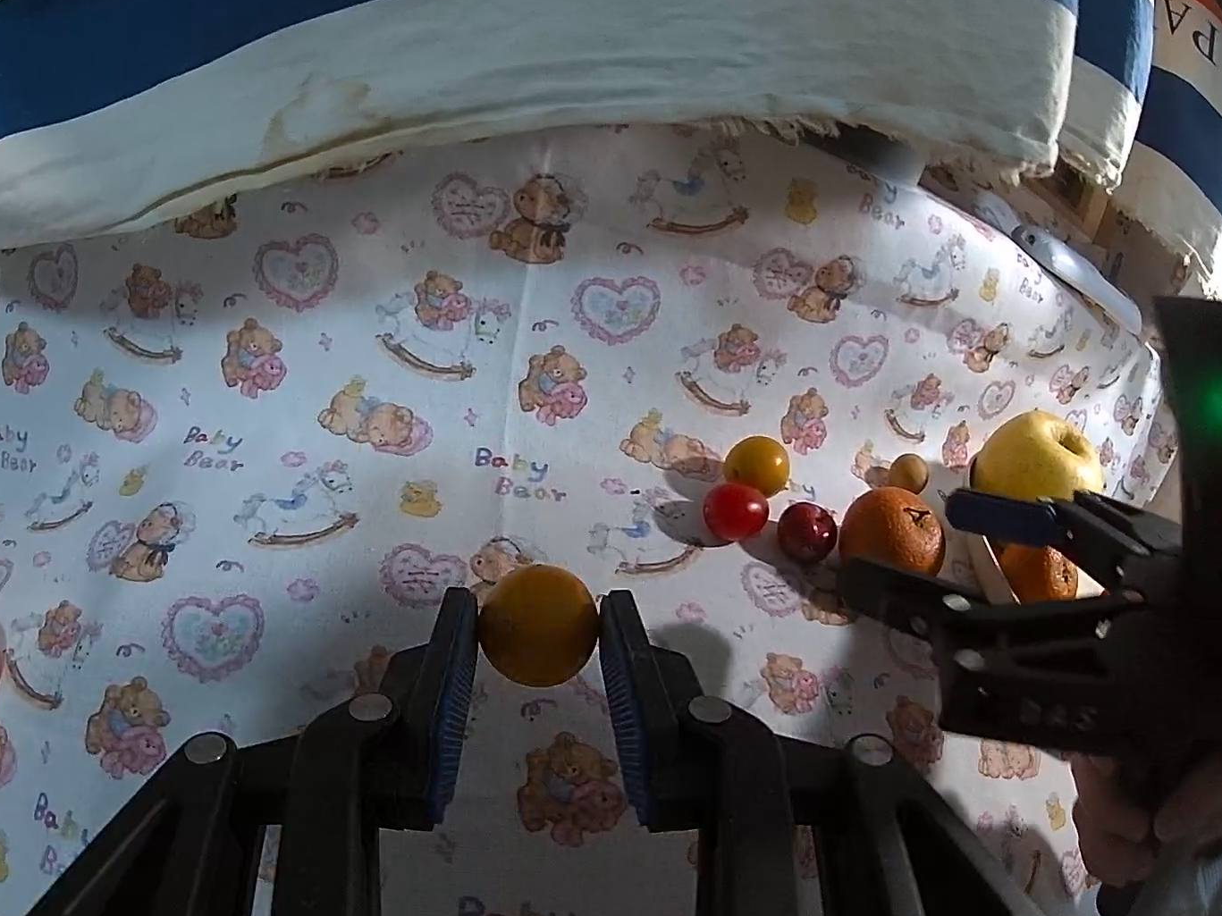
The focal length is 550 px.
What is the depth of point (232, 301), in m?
0.20
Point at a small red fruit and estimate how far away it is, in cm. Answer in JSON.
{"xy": [736, 513], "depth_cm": 20.2}
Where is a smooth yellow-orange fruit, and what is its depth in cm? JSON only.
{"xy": [536, 626], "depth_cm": 10.9}
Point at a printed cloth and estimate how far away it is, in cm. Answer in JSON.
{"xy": [214, 452], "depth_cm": 20.4}
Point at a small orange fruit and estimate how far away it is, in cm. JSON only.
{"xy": [889, 525], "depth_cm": 18.0}
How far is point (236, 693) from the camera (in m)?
0.14
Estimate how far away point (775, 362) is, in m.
0.24
